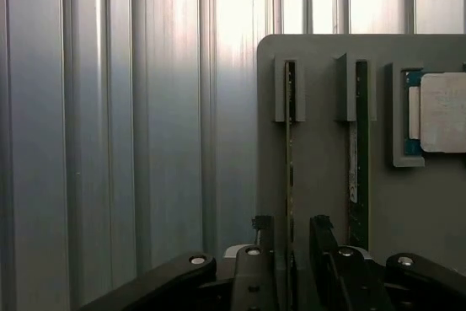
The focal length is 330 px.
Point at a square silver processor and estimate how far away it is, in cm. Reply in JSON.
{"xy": [456, 105], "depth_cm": 17.7}
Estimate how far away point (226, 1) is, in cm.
19.5
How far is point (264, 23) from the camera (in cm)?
19.5
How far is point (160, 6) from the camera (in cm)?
19.5
